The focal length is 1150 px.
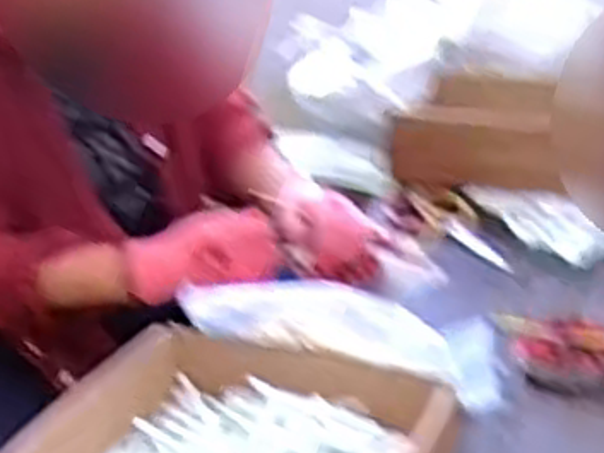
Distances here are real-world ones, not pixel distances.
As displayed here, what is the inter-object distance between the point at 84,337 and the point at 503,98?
661mm

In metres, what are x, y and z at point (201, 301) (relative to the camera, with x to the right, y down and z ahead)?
(-0.075, 0.057, 0.860)

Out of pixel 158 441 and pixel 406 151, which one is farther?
pixel 406 151

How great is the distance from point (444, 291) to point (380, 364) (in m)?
0.298

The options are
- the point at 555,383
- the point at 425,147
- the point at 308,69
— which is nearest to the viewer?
the point at 555,383

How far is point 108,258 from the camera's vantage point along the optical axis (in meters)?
1.109

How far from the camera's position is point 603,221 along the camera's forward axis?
1191 mm

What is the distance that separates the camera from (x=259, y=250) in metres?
1.093

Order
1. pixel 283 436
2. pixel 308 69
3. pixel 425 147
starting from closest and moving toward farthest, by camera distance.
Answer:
pixel 283 436, pixel 425 147, pixel 308 69

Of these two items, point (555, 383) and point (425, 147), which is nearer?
point (555, 383)

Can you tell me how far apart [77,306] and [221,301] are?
0.994 feet

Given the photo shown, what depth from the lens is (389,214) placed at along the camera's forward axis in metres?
1.253

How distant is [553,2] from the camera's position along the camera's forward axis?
1819 mm

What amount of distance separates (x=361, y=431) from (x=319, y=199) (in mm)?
443

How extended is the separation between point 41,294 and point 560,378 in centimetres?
50.5

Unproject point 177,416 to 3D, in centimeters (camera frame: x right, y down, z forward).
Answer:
(-9.2, 14.0, 84.1)

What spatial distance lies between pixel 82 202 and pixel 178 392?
0.322 meters

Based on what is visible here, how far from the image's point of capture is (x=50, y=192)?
110.4 centimetres

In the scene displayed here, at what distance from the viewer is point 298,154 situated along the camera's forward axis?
1536 millimetres

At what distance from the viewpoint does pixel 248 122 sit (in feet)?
4.399

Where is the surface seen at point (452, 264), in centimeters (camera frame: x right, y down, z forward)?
(15.4, 3.8, 116.2)

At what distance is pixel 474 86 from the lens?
4.907 ft
